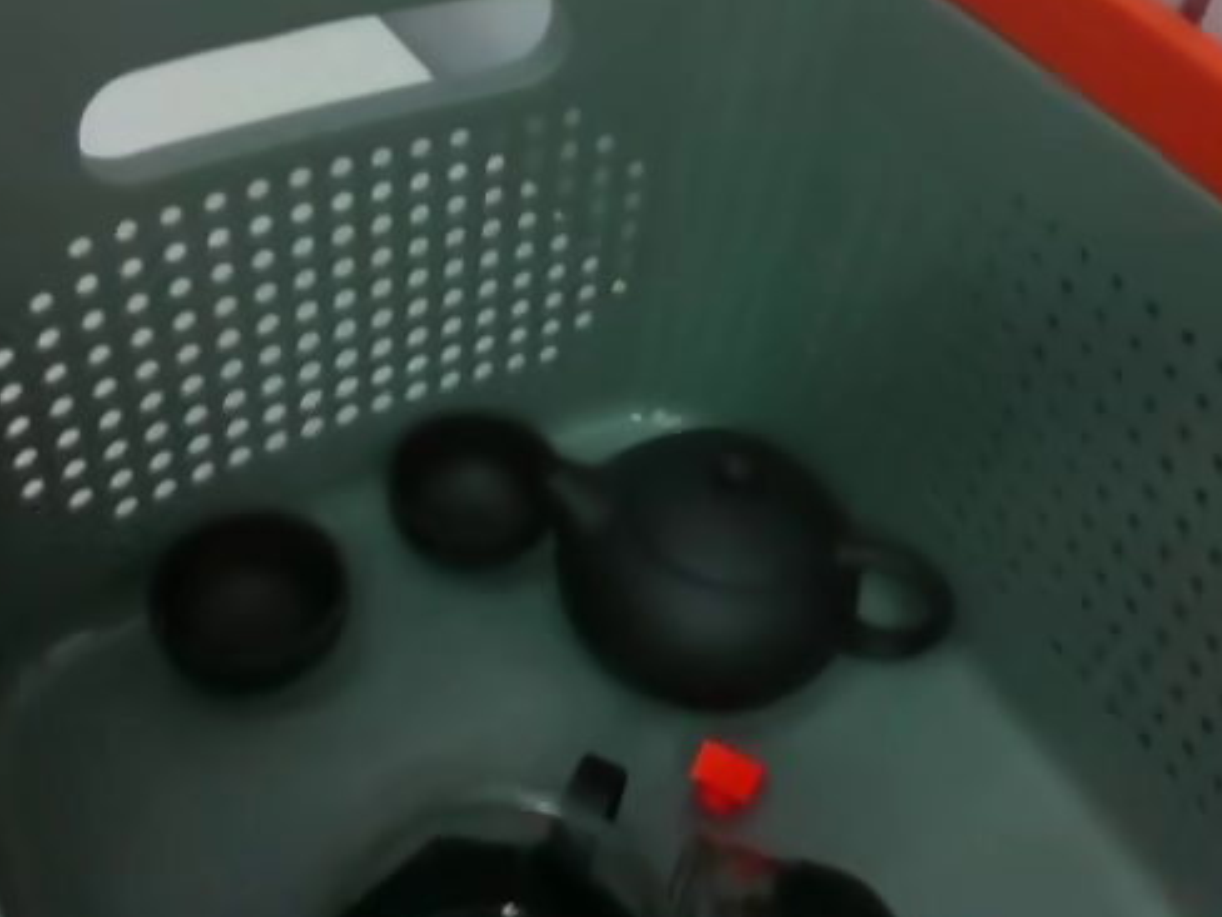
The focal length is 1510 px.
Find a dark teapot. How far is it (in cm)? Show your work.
Position in the image: (712, 559)
Edges: (599, 657), (742, 434)
Size in the image = √((742 - 599)² + (657 - 434)²) = 265 px
Actual size ≈ 7.1 cm
Depth = focal length × actual size / size in the image = 1510 × 7.1 / 265 = 40.5 cm
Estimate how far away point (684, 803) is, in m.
0.387
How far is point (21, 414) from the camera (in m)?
0.345
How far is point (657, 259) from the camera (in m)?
0.427
